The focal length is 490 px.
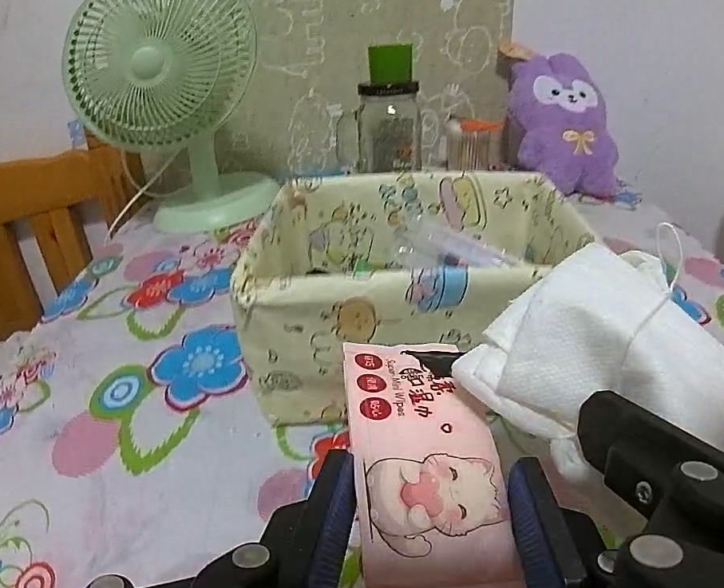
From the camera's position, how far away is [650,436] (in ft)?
0.276

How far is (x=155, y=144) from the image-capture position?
0.488 m

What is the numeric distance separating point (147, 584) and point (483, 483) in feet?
0.613

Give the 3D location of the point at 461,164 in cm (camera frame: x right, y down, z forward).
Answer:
(13.0, -17.6, 63.7)

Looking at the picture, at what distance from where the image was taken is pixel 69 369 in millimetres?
352

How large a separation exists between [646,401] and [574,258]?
0.150 feet

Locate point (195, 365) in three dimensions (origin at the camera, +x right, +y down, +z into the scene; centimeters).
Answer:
(-12.3, 5.0, 34.2)

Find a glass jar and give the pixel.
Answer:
[389, 125]

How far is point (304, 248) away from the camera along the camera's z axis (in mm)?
364

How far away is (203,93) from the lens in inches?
17.91

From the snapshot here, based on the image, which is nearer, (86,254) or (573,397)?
(573,397)

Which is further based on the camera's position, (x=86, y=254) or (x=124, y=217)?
(x=86, y=254)

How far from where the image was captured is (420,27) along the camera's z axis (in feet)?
2.002

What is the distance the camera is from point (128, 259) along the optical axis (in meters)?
0.520

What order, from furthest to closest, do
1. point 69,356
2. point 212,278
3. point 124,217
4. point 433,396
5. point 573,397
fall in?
point 124,217
point 212,278
point 69,356
point 433,396
point 573,397

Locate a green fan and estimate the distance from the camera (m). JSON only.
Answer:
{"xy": [161, 69], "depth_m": 0.423}

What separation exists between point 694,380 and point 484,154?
0.570 meters

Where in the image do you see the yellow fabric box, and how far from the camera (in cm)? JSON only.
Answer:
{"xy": [337, 293], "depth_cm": 22.3}

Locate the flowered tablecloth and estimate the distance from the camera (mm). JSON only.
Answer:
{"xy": [105, 388], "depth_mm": 327}

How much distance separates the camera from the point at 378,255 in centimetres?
37.5

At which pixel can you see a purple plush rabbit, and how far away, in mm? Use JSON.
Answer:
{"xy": [564, 125], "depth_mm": 553}

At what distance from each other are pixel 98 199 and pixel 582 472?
0.804 metres
